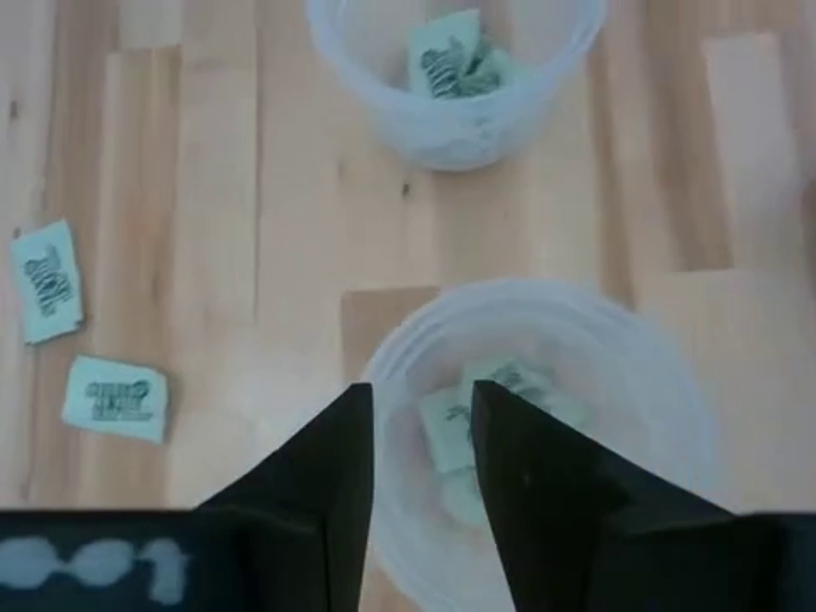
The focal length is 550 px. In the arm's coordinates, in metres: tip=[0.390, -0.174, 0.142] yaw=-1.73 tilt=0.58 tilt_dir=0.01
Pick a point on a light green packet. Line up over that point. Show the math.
Light green packet: at (43, 252)
Where the gripper would land: (439, 424)
Error right in the picture ≈ -0.208 m
Error up in the picture ≈ 0.091 m
Picture right, in the arm's axes = (cos(yaw), sin(yaw)) = (cos(-1.73), sin(-1.73)) = (-0.159, -0.987)
Picture up, in the arm's axes = (-sin(yaw), cos(yaw)) = (0.987, -0.159)
Move = error right · picture right + error up · picture up = -0.208 · (-0.159, -0.987) + 0.091 · (0.987, -0.159) = (0.123, 0.191) m
New position = tip + move = (0.390, -0.174) + (0.123, 0.191) = (0.513, 0.017) m
Length of the move = √(0.123² + 0.191²) = 0.227 m
Lined up before moving (within 0.02 m)? 0.227 ≥ 0.02, so no
